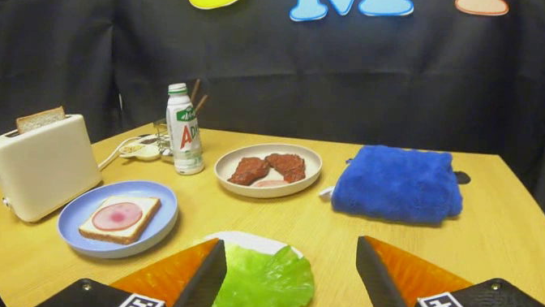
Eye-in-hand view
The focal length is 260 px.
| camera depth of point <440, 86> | 50.1 cm |
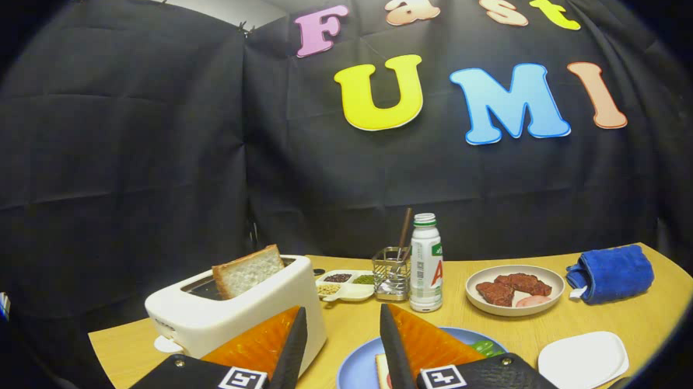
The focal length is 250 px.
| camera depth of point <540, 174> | 56.2 cm |
